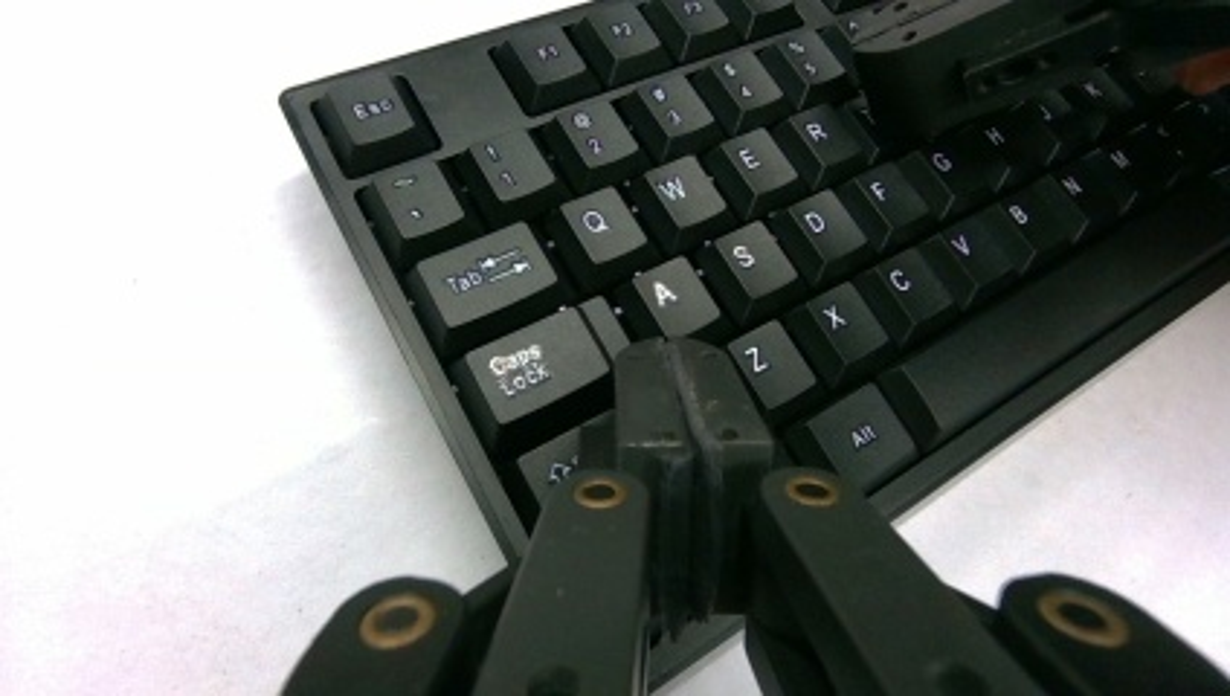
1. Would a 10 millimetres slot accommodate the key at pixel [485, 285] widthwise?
no
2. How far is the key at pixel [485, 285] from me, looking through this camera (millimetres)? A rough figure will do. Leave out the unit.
112
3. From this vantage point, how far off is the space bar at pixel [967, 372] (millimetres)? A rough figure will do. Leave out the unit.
124
